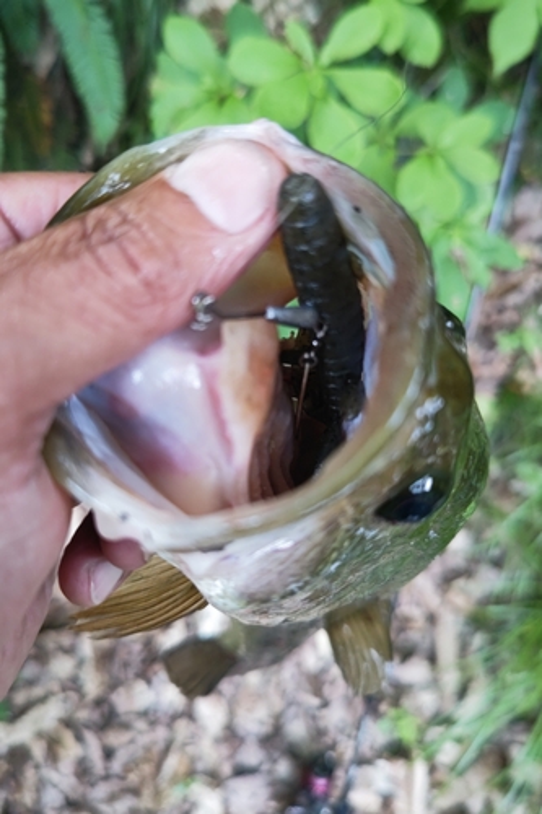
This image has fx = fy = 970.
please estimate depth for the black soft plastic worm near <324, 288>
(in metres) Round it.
0.19 metres
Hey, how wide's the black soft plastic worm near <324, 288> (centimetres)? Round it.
1 centimetre
